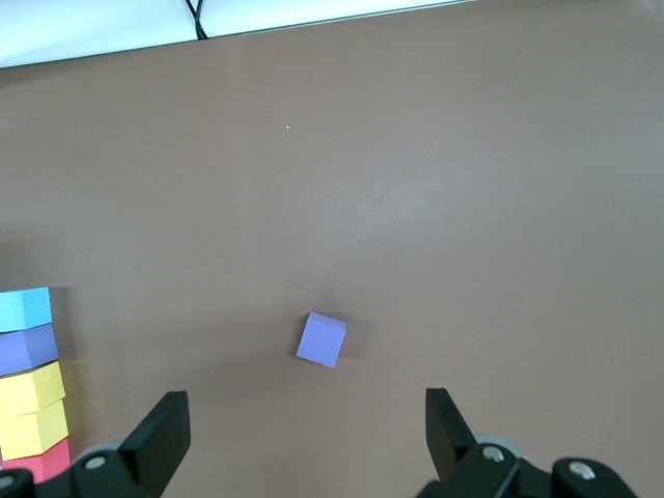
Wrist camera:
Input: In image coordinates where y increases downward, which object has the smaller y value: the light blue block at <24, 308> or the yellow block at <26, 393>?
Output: The light blue block.
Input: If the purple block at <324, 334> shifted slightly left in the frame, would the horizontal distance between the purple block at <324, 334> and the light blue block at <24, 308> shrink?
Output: Yes.
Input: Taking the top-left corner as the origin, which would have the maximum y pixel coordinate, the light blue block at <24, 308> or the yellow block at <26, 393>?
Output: The yellow block.
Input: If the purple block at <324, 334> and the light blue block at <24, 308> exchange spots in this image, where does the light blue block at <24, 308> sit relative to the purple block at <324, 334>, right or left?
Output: Right.
